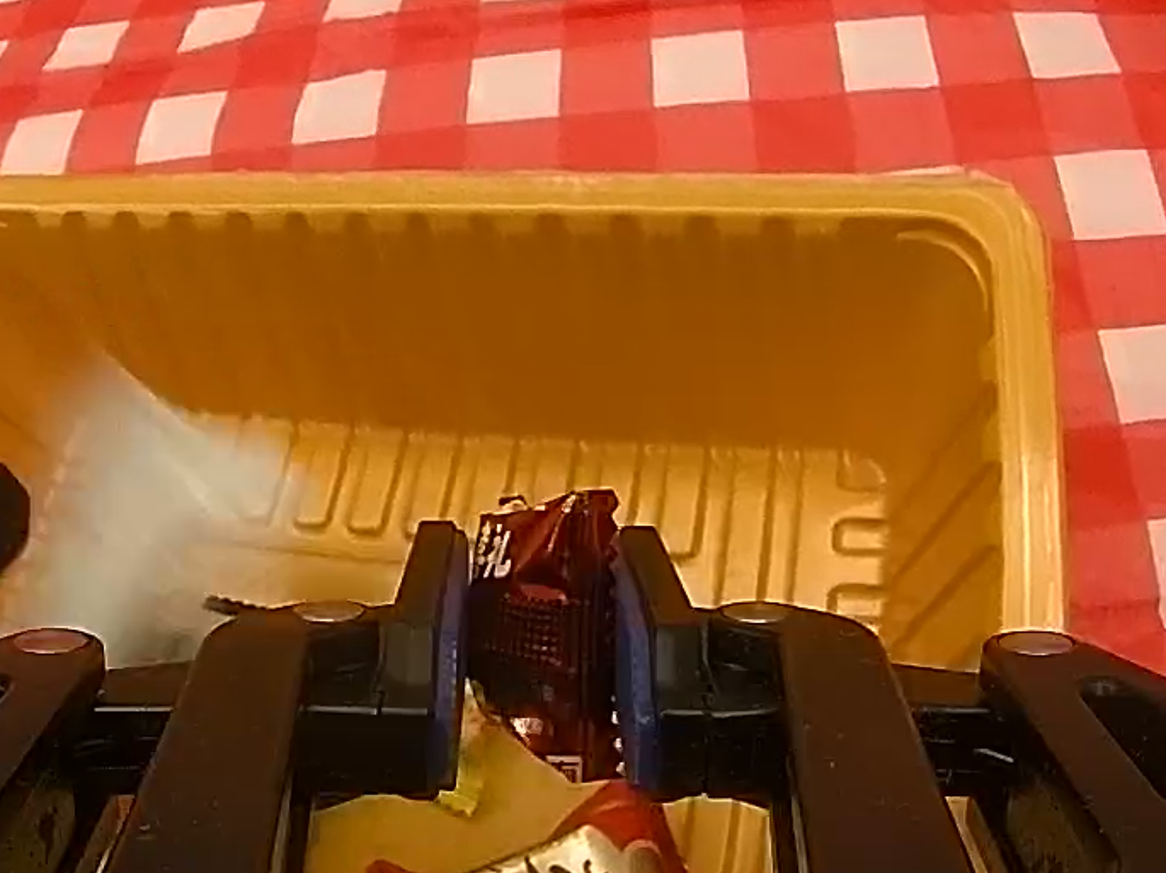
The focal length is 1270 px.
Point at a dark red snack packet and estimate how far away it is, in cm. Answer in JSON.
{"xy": [542, 560], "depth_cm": 12.6}
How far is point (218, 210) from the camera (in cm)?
28.2
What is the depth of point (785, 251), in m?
0.253
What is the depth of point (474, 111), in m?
0.372
